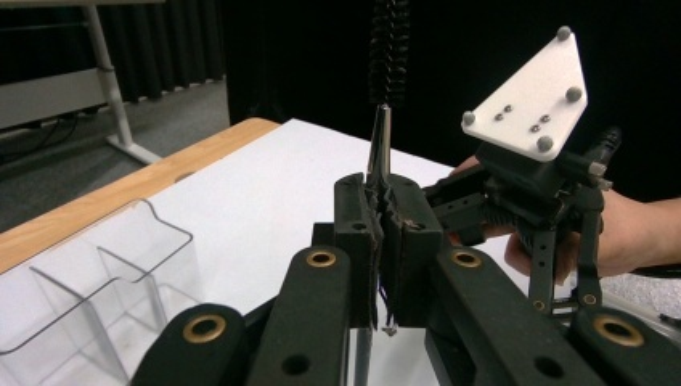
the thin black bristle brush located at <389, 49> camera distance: 3.8 in
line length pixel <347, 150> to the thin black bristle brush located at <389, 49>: 20.3 in
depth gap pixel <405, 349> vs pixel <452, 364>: 9.4 in
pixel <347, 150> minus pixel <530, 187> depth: 16.5 in
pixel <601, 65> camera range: 27.6 in
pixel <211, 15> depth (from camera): 94.0 in
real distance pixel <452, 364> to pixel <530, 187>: 6.0 in
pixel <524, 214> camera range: 8.0 in
